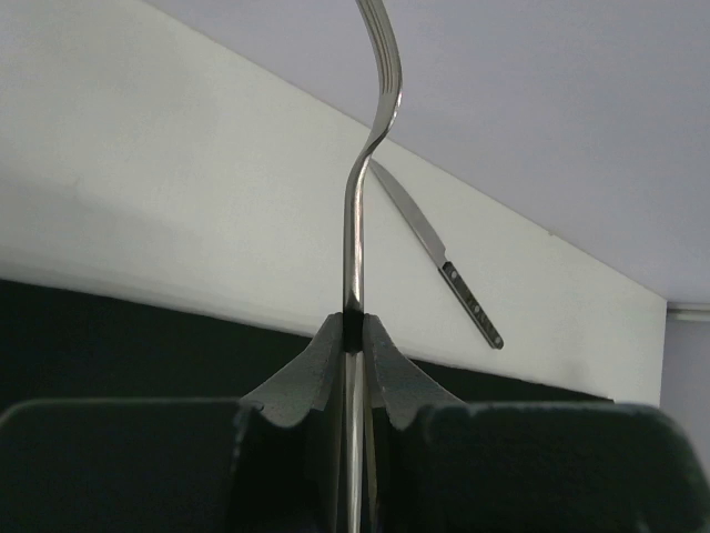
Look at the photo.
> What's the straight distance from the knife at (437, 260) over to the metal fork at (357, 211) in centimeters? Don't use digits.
Twenty-five centimetres.
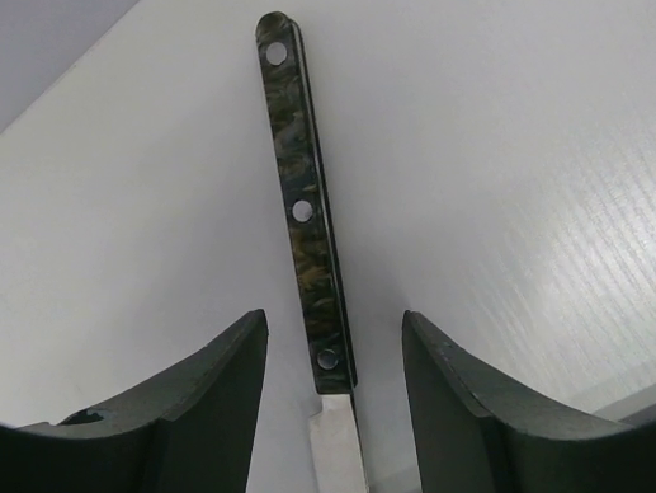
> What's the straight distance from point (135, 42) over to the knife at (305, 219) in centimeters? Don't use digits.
Nine centimetres.
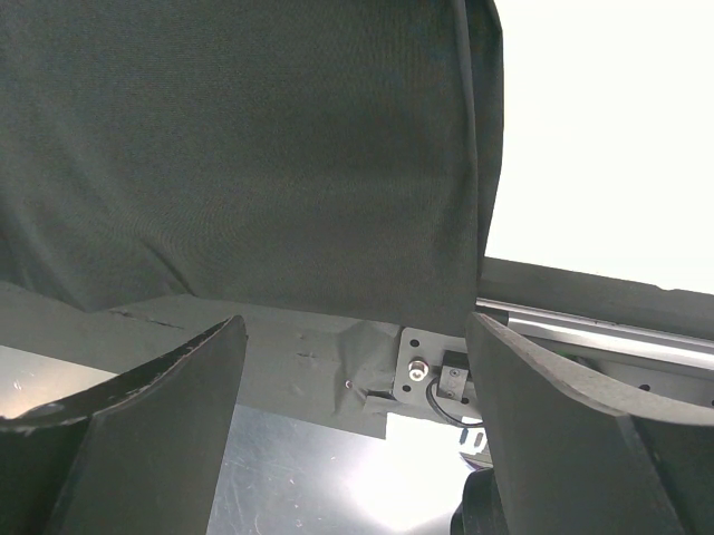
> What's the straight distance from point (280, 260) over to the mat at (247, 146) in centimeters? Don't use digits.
Seven centimetres.
